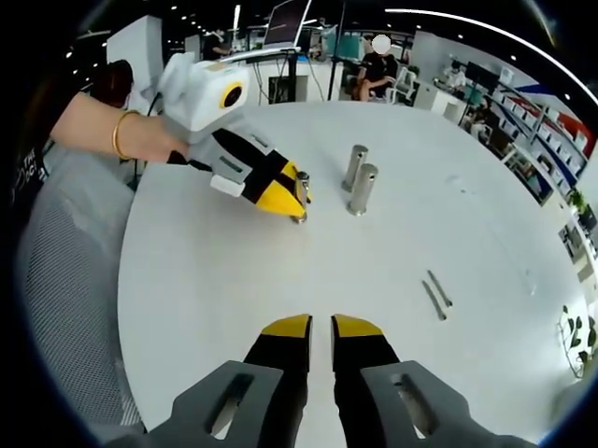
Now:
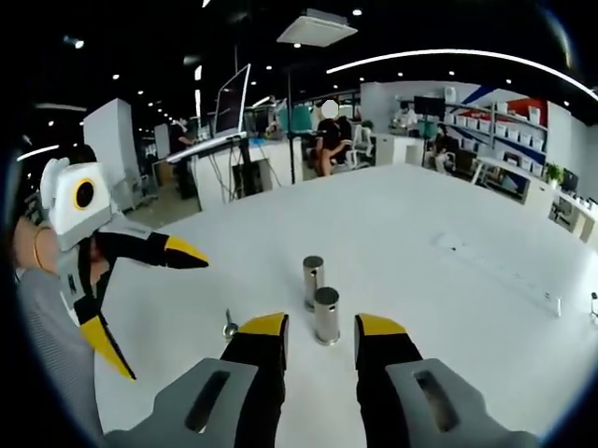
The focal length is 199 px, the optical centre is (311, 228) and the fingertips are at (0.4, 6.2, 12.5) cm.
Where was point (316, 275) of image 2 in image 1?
[361, 158]
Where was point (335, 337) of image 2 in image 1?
[362, 209]
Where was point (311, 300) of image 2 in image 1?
[350, 181]
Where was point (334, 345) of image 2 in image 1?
[361, 216]
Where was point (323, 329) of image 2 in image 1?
[356, 198]
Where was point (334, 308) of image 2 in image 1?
[373, 178]
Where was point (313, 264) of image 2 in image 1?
[360, 149]
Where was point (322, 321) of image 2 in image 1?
[357, 191]
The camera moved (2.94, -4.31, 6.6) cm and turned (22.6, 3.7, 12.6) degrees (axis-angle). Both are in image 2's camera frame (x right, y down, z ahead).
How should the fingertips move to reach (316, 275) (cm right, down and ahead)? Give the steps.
In image 1: (361, 158)
Lens distortion: too large to triangulate
Depth by eye ≈ 17.8 cm
Right of the camera = (x − centre x) × depth / focal length = (316 − 311) × 17.8 / 199 = 0.4 cm
Down from the camera = (y − centre y) × depth / focal length = (275 − 228) × 17.8 / 199 = 4.2 cm
From the fingertips = (right, down, depth) − fingertips = (0.4, 4.2, 17.8) − (0.4, 6.2, 12.5) = (0.0, -2.0, 5.3) cm
Between the fingers? no
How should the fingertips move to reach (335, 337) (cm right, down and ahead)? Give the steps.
In image 1: (362, 209)
Lens distortion: too large to triangulate
Depth by eye ≈ 16.6 cm
Right of the camera ≈ 2.3 cm
Down from the camera ≈ 10.3 cm
From the fingertips = (right, down, depth) − fingertips = (2.3, 10.3, 16.6) − (0.4, 6.2, 12.5) = (1.9, 4.1, 4.1) cm
Between the fingers? no
